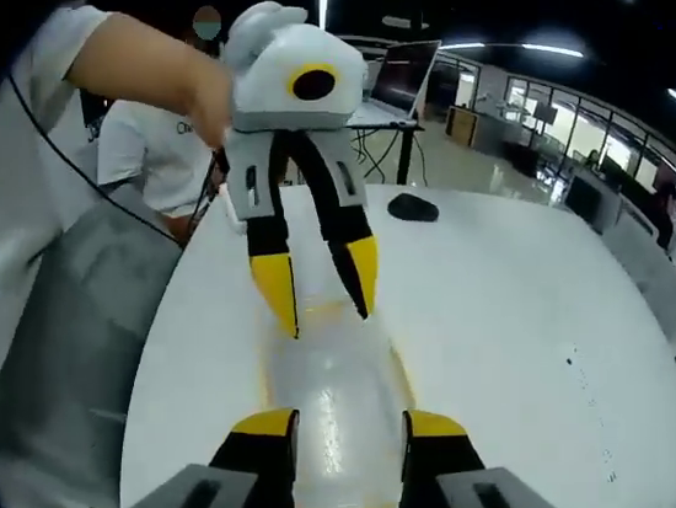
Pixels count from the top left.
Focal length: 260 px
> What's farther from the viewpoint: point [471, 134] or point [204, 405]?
point [471, 134]
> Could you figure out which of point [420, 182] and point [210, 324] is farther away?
point [420, 182]
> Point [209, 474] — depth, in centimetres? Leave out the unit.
4.3
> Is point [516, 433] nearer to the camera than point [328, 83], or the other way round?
point [328, 83]
